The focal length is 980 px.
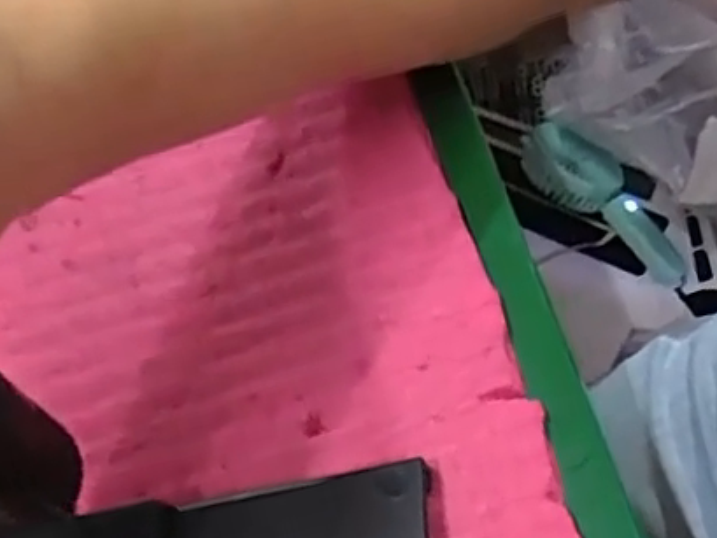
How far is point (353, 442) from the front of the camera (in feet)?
0.920

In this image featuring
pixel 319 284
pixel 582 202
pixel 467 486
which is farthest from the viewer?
pixel 582 202

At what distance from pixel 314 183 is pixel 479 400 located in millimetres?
89

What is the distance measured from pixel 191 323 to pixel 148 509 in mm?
65

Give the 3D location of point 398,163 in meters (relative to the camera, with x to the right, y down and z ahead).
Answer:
(0.013, -0.032, 0.318)

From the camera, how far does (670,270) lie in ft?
3.146

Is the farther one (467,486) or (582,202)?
(582,202)

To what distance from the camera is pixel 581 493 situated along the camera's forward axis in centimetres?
26.8

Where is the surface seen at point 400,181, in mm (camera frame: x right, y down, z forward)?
(14, -27, 316)

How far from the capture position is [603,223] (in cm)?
99.8

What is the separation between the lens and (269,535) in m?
0.256

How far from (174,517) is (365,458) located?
53 millimetres

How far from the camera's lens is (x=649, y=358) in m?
0.540

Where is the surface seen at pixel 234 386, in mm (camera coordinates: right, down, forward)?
(-35, 35, 295)

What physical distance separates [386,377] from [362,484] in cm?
3.9

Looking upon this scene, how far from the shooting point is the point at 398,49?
0.929 ft

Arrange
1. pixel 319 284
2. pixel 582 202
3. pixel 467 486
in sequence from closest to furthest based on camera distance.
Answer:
pixel 467 486 → pixel 319 284 → pixel 582 202

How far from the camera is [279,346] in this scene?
0.978 feet

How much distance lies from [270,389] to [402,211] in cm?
6.8

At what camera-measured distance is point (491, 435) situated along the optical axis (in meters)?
0.272

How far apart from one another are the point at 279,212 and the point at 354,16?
0.256ft

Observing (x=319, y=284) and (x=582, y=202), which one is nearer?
(x=319, y=284)
